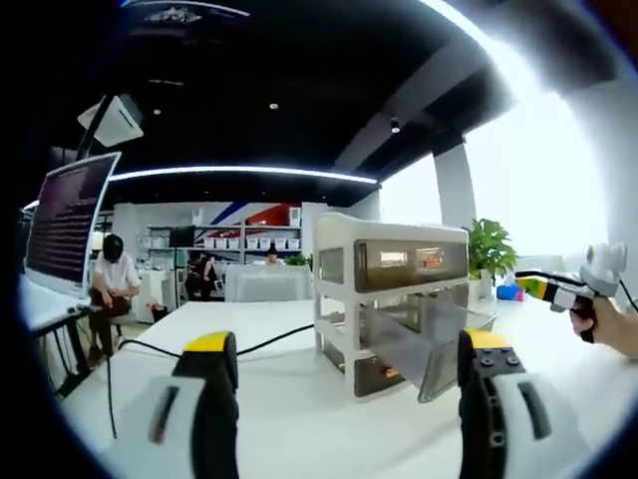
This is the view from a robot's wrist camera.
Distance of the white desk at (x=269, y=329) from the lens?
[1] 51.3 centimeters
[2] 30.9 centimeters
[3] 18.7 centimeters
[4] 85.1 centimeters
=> 1
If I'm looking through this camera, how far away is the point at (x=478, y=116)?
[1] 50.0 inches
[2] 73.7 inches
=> 2
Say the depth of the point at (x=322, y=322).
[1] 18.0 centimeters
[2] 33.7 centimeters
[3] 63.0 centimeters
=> 2
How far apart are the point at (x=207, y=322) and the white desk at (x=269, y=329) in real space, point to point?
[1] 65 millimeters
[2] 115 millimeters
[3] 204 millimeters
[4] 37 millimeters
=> 3
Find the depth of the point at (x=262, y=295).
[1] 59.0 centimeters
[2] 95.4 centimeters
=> 2
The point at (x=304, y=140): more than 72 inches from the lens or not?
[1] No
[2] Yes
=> 2
